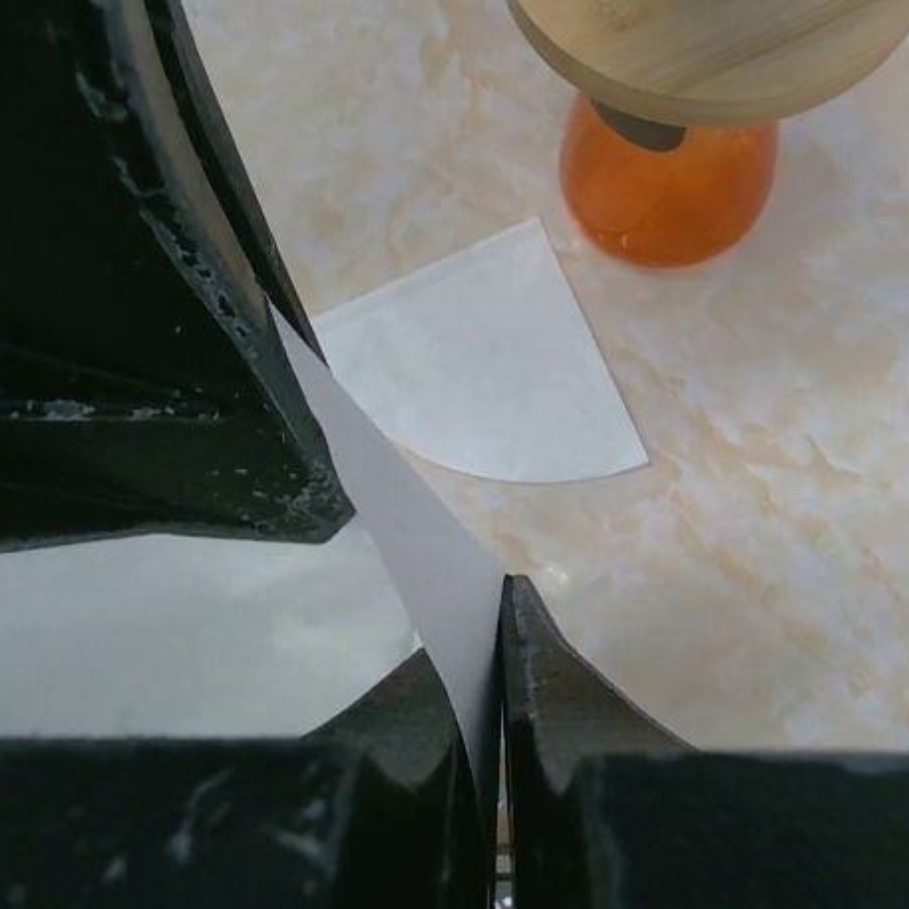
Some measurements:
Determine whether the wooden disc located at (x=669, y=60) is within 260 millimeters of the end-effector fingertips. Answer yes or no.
Yes

